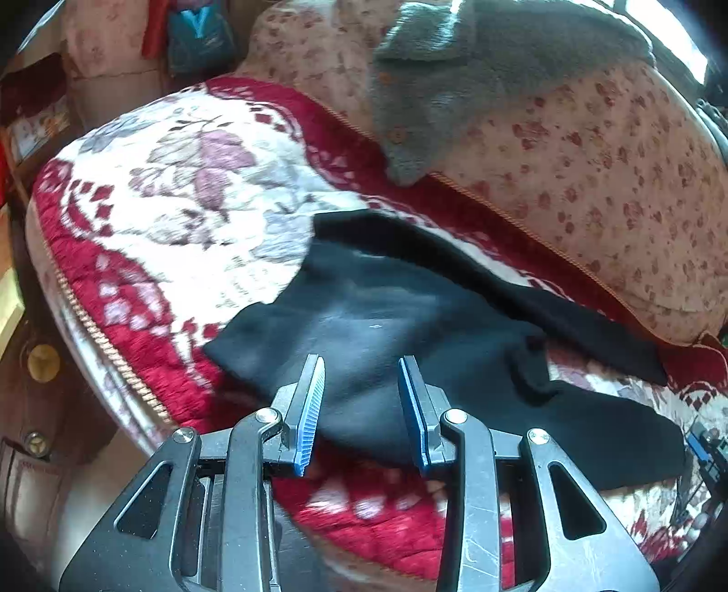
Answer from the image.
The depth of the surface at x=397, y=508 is 6.4 inches.
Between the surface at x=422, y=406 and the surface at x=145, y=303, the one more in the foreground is the surface at x=422, y=406.
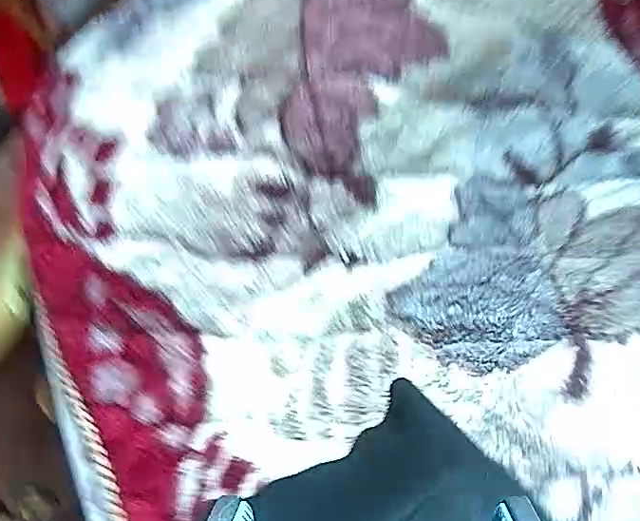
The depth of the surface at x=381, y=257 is 11.6 inches.
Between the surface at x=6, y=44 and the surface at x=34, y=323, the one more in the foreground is the surface at x=34, y=323.
